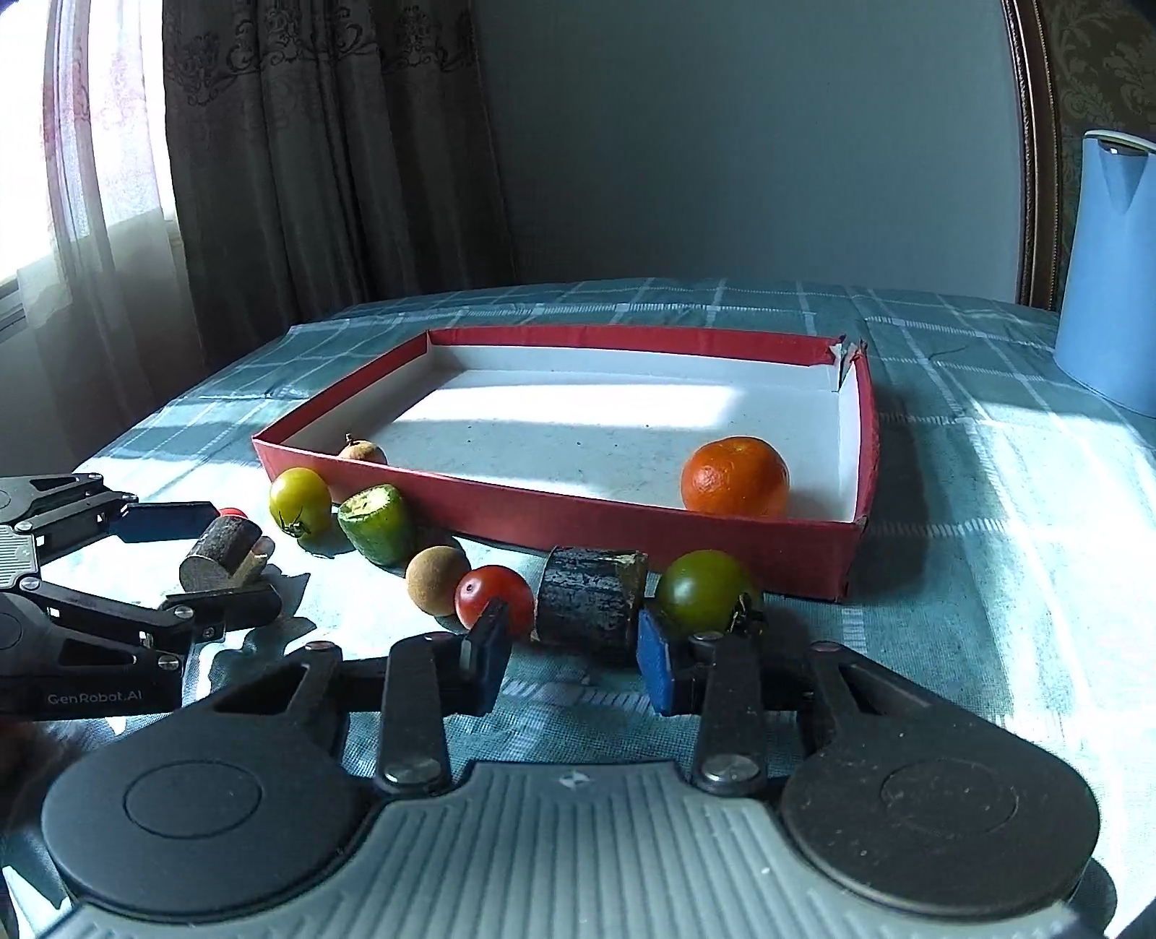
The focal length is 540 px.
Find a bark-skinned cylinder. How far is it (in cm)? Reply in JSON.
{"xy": [589, 596], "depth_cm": 14.0}
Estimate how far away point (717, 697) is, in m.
0.074
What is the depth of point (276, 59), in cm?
64.6
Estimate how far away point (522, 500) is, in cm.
20.5
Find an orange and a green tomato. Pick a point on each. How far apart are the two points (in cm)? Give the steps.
Orange: pixel (735, 475), depth: about 19.7 cm
Green tomato: pixel (705, 589), depth: about 14.9 cm
Offset across the image: about 4.0 cm
Depth offset = 19.7 - 14.9 = 4.8 cm
Total distance = sqrt(offset across the image^2 + depth offset^2) = sqrt(4.0^2 + 4.8^2) = 6.2 cm
